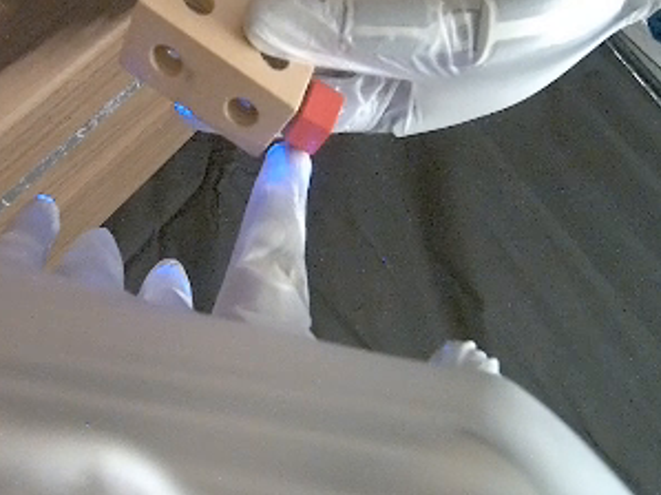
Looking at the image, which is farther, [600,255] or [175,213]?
[600,255]

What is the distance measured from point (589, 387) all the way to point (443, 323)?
9.25 inches

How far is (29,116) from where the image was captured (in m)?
0.23

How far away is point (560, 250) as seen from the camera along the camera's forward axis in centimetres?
84.4

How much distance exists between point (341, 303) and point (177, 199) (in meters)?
0.24

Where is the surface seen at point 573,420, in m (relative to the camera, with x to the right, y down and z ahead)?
(0.309, 0.213, 0.788)

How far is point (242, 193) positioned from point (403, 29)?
488 mm

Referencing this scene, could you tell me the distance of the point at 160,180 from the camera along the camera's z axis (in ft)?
1.91

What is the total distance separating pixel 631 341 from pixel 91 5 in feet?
2.87

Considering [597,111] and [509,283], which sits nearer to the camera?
[509,283]

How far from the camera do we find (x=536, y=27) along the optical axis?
0.603 ft

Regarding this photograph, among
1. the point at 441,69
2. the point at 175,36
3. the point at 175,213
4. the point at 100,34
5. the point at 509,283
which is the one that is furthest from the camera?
the point at 509,283

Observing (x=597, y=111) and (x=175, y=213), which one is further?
(x=597, y=111)

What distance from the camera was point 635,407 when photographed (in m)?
0.84

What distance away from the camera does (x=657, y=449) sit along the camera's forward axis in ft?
2.77

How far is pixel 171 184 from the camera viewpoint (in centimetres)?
58.8

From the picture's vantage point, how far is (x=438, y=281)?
0.74 meters

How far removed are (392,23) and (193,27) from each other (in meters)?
0.06

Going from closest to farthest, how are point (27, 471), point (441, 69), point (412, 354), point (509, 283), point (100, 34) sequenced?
point (27, 471) → point (441, 69) → point (100, 34) → point (412, 354) → point (509, 283)

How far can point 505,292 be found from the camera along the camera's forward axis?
2.574 ft

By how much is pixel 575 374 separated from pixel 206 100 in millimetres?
771

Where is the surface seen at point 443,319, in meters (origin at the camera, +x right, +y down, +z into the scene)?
(0.138, 0.087, 0.728)

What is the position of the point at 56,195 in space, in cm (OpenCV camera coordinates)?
(-21.3, -3.7, 34.2)
